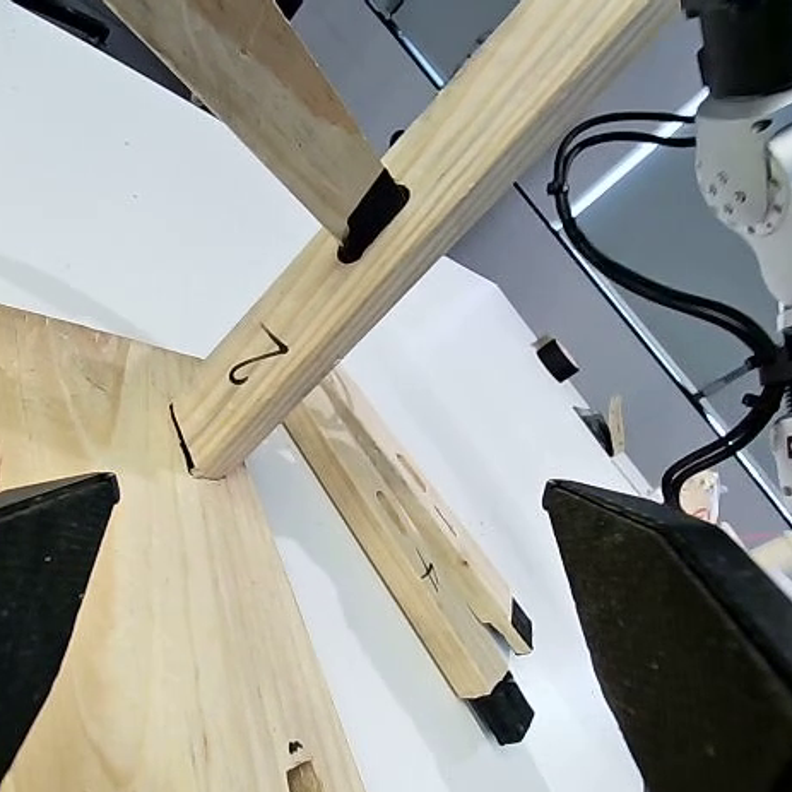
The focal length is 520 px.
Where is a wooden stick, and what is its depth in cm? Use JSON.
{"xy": [235, 52], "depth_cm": 12.1}
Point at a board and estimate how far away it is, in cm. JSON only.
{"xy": [190, 705], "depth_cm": 14.5}
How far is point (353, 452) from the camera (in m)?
0.307
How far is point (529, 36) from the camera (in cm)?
14.6
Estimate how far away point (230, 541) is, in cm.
19.0
